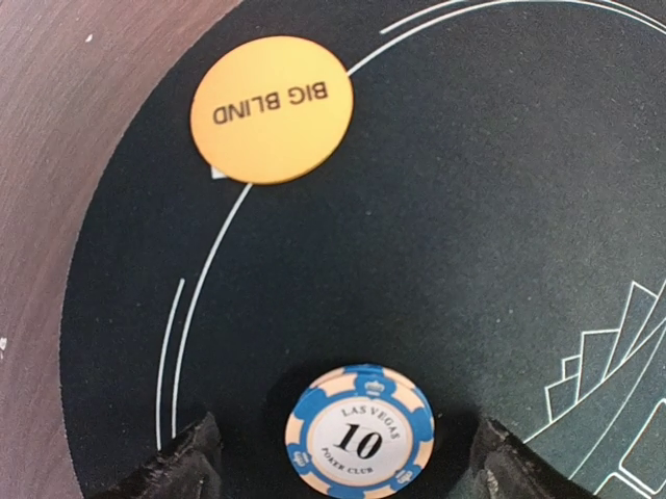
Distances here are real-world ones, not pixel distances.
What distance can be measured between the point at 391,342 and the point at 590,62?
5.03 inches

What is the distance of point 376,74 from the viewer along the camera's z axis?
0.319ft

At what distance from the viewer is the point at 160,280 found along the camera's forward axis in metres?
0.097

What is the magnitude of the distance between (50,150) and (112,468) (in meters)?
0.126

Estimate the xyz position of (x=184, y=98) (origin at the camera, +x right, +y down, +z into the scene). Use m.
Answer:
(-0.051, -0.053, 0.098)

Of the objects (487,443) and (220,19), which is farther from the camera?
(220,19)

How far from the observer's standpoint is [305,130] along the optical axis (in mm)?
94

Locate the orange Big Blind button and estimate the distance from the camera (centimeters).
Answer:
(272, 109), 9.4 centimeters

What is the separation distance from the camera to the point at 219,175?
9.7 centimetres

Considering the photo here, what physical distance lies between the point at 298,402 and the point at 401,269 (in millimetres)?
46

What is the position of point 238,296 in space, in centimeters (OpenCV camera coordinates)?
(-2.9, 1.0, 9.6)

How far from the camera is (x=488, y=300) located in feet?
0.311

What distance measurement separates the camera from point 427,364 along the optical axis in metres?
0.095

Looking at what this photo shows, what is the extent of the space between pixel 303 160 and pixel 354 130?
0.018 m

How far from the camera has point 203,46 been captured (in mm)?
99

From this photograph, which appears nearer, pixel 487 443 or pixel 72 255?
pixel 487 443

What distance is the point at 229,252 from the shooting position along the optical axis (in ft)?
0.317
